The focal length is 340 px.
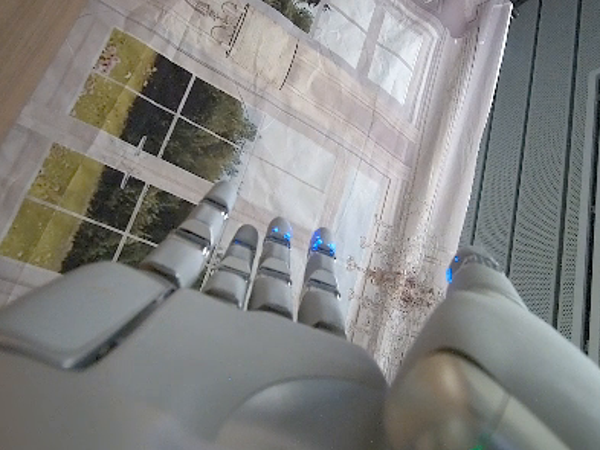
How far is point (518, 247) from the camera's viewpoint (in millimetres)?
1400

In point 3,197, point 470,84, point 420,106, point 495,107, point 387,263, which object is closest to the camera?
point 3,197

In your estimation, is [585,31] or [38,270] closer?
[38,270]

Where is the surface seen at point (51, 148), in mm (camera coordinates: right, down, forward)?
(-339, -96, 479)

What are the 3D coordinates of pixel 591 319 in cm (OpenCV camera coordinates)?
(97.5, 29.3, 109.4)

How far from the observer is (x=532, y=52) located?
1.725 m

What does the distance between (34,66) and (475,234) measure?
1.682 metres

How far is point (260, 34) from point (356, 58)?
0.690ft

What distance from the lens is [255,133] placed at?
1.995 feet

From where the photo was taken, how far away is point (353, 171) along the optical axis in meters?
0.689

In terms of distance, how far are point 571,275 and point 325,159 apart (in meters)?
1.109

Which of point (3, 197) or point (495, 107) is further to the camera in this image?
point (495, 107)

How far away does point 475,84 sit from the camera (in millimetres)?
866

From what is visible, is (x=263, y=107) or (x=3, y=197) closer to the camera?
(x=3, y=197)

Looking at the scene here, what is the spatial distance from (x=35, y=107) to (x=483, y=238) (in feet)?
5.426

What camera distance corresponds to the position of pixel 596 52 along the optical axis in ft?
4.672

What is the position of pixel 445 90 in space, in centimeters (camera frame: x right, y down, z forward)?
(35.8, -30.5, 82.8)

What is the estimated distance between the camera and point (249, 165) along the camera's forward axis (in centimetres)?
59.7

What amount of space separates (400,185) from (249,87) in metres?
0.370

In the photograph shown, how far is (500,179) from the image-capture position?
1603 millimetres

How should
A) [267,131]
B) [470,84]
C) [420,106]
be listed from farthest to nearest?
[470,84], [420,106], [267,131]

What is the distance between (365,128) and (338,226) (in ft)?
0.676

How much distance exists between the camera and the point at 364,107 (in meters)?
0.716
